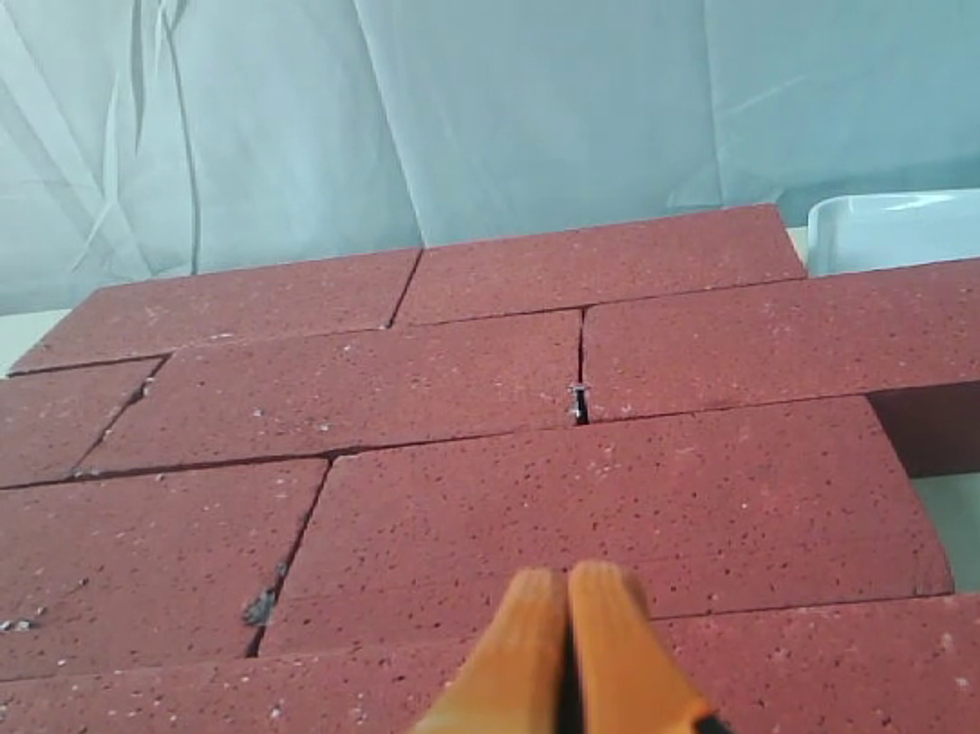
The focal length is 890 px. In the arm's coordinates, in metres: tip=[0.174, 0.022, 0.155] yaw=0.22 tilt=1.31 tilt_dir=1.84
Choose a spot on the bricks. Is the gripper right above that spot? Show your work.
Bricks: at (597, 498)
Where the gripper would land: below the picture
Error right in the picture ≈ -0.014 m
Error up in the picture ≈ 0.185 m
Picture right, in the arm's axes = (cos(yaw), sin(yaw)) = (cos(0.22), sin(0.22)) = (0.976, 0.218)
Picture up, in the arm's axes = (-sin(yaw), cos(yaw)) = (-0.218, 0.976)
Move = error right × picture right + error up × picture up = -0.014 × (0.976, 0.218) + 0.185 × (-0.218, 0.976) = (-0.054, 0.178) m
New position = tip + move = (0.174, 0.022) + (-0.054, 0.178) = (0.120, 0.200) m
Distance to move = √((-0.054)² + 0.178²) = 0.186 m
Lined up (within 0.02 m)? 0.186 ≥ 0.02, so no
